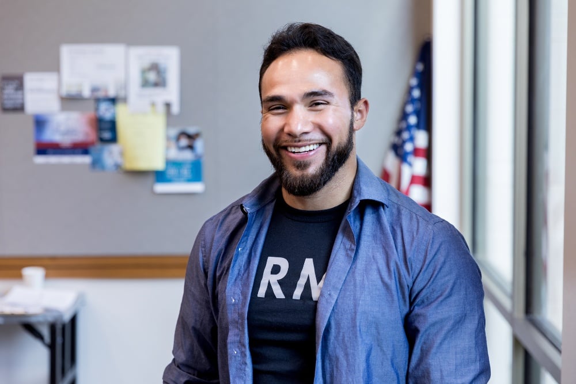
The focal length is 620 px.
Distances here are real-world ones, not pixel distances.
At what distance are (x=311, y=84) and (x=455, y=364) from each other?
625 millimetres

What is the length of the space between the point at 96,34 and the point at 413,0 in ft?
4.55

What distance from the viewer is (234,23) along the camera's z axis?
8.80 ft

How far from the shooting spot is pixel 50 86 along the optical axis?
2.70m

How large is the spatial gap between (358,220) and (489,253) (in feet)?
4.63

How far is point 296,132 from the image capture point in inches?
50.7

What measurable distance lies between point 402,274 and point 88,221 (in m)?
1.88

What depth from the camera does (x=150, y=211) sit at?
2746 mm

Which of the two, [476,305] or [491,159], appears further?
[491,159]

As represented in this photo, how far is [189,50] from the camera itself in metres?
2.69

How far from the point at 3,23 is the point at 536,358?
245 cm

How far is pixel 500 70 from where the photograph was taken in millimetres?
2311

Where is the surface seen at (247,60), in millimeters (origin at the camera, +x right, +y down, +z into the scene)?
(-175, -574, 2697)

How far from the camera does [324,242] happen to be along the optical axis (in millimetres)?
1332

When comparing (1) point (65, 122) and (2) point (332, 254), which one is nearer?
(2) point (332, 254)

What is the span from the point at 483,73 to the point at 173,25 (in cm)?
133

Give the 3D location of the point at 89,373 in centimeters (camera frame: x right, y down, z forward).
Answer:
(-90, 82, 280)

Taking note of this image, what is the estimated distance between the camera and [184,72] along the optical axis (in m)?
2.70

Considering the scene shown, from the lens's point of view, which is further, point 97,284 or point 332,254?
point 97,284

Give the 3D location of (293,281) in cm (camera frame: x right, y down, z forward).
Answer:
(1, 19, 130)

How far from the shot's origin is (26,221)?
2732 mm
